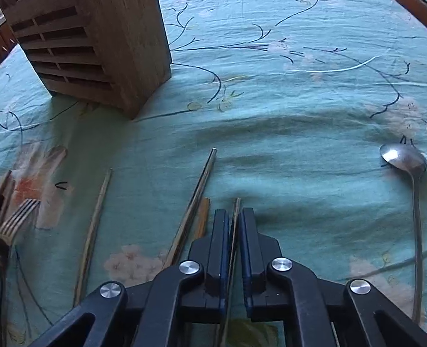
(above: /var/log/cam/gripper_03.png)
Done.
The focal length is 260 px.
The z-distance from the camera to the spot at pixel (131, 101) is 18.2 centimetres.
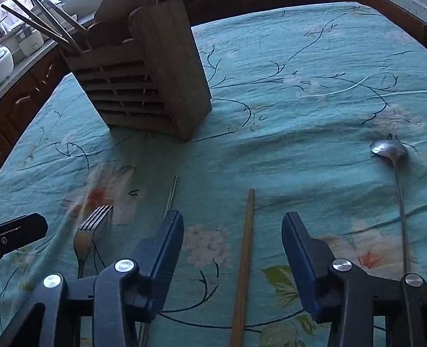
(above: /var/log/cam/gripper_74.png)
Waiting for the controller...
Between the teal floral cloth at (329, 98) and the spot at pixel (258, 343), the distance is 23.4 centimetres.
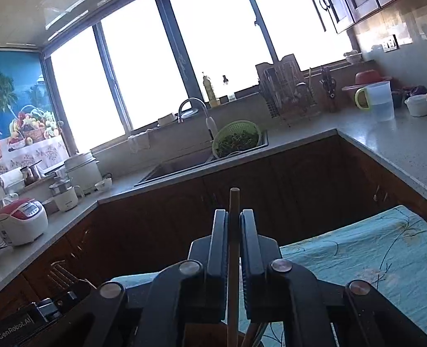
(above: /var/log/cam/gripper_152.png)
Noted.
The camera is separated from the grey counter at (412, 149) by 58.4 centimetres.
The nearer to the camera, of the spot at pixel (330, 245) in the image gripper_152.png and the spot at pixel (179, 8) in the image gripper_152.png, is the spot at pixel (330, 245) in the image gripper_152.png.
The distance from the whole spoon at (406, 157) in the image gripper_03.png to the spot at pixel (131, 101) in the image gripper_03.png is 19.6 centimetres.
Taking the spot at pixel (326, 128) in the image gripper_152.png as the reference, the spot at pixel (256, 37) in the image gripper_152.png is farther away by 52.3 centimetres.
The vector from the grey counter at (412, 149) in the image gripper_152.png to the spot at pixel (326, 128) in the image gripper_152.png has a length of 60.4 centimetres.
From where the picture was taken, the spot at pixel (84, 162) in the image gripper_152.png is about 174.3 centimetres away.
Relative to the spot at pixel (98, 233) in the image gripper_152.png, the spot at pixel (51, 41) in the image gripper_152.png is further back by 51.0 centimetres.
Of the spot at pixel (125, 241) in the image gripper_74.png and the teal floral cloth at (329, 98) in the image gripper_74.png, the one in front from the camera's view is the spot at pixel (125, 241) in the image gripper_74.png.
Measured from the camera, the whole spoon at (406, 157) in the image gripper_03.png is 12.6 centimetres away.
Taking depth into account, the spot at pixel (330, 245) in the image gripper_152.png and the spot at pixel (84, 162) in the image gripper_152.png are 176.2 centimetres apart.
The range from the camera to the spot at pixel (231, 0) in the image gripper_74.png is 103.9 centimetres.
